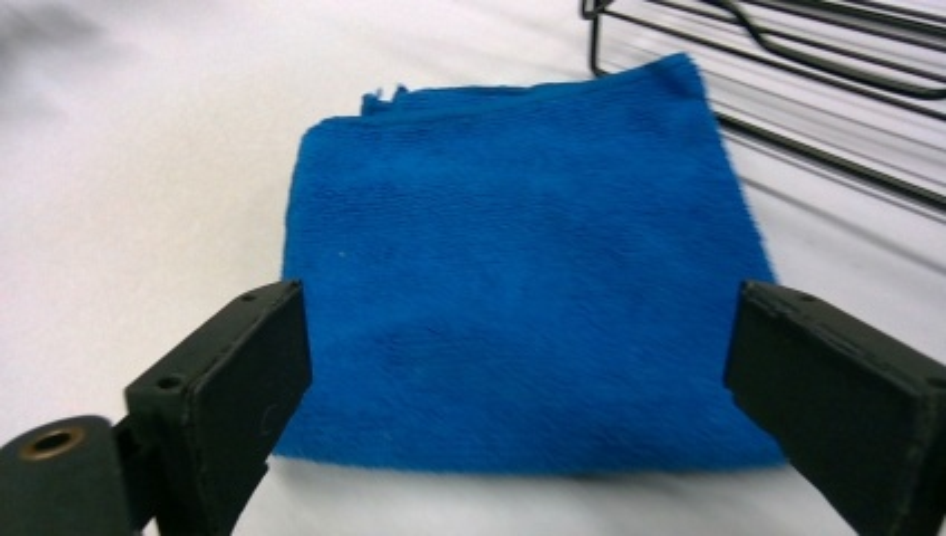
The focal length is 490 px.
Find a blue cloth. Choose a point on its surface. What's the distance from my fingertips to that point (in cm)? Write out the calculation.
Where the fingertips would meet: at (510, 296), depth ≈ 11.2 cm
Blue cloth: at (523, 244), depth ≈ 16.7 cm
Ahead = object depth − fingertip depth = 16.7 − 11.2 = 5.5 cm
Right of the fingertips ≈ 0.9 cm
Down from the fingertips ≈ -1.4 cm
Straight-line distance = √(ahead² + right² + down²) = √(5.5² + 0.9² + (-1.4)²) = 5.7 cm
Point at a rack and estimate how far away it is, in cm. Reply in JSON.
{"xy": [902, 83], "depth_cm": 20.7}
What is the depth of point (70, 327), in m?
0.186
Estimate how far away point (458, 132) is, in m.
0.199
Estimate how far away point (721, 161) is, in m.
0.172
